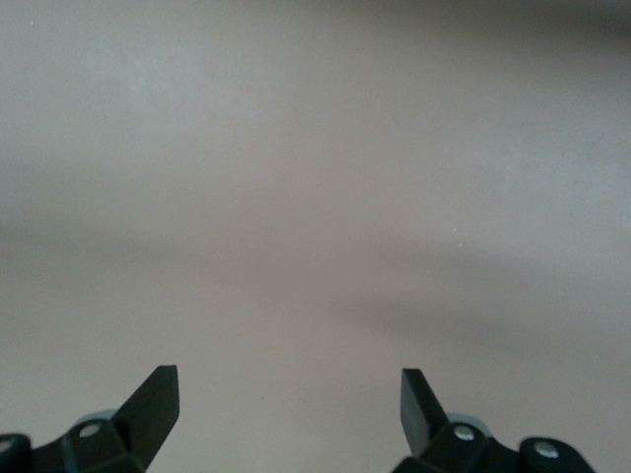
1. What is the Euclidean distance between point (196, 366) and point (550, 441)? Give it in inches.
The direct distance between point (196, 366) and point (550, 441) works out to 20.7 in.
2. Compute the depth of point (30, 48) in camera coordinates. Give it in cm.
The distance between the lens and point (30, 48) is 46.8 cm.
